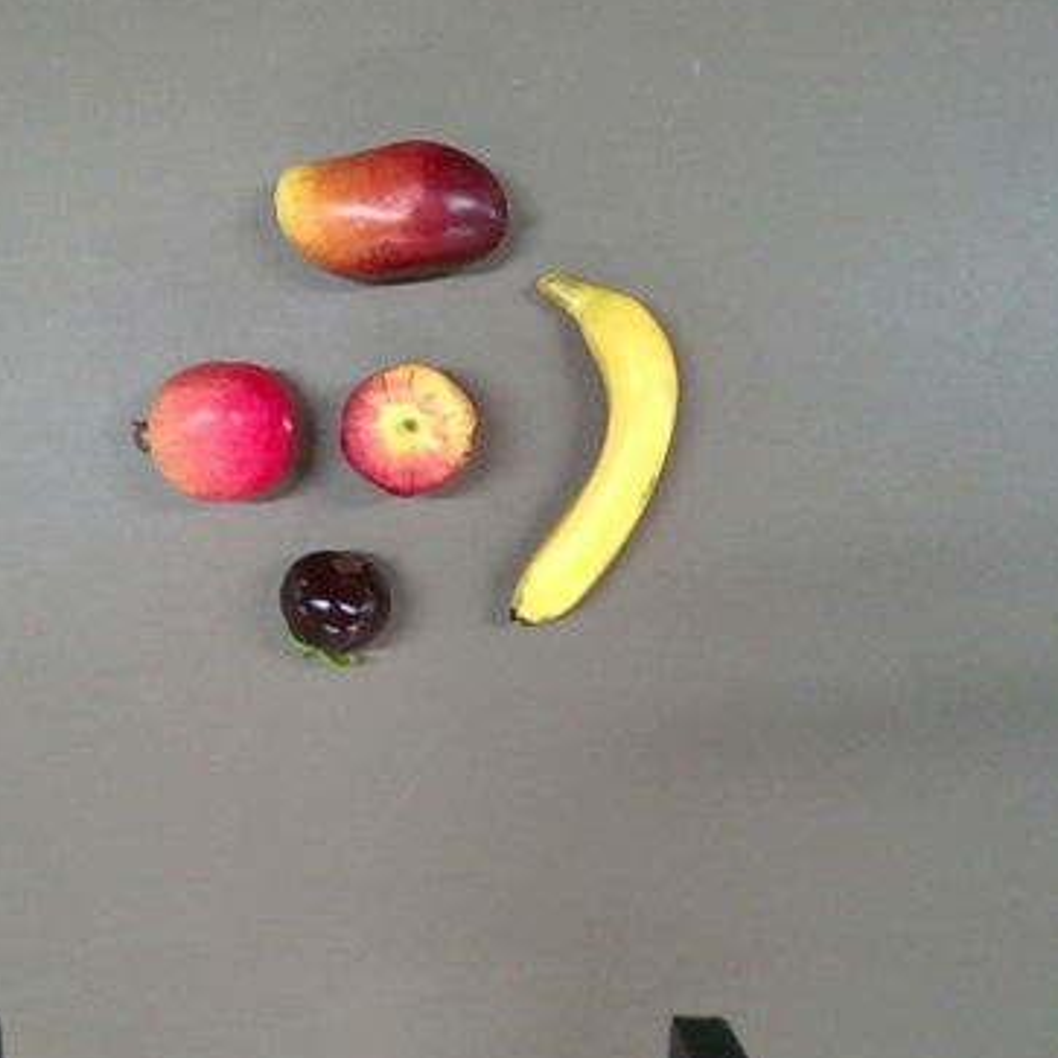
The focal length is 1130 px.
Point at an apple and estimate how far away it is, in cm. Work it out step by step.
Position in the image: (412, 432)
Edges: (342, 429), (476, 429)
Apparent span = 476 − 342 = 134 px
Actual span ≈ 6.9 cm
Depth = focal length × actual span / apparent span = 1130 × 6.9 / 134 = 58.2 cm
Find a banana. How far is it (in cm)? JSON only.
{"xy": [616, 447], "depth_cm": 60.2}
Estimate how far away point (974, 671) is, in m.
0.641
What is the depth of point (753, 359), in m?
0.623
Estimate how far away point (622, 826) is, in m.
0.672
